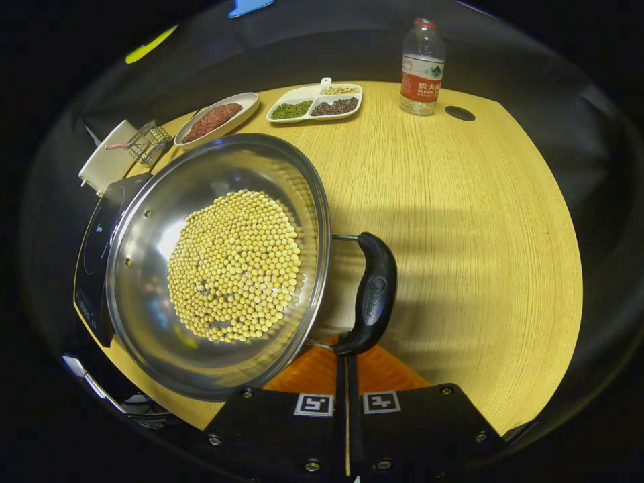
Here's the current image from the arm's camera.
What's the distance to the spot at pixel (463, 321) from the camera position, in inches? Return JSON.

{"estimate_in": 5.6}

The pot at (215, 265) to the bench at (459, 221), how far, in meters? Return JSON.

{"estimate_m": 0.254}

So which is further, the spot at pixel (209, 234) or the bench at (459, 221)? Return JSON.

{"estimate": "spot at pixel (209, 234)"}

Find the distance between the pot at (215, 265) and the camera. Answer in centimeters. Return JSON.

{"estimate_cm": 20.3}

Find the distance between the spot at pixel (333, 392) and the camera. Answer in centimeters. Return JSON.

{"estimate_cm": 7.4}

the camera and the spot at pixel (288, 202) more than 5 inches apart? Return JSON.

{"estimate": true}

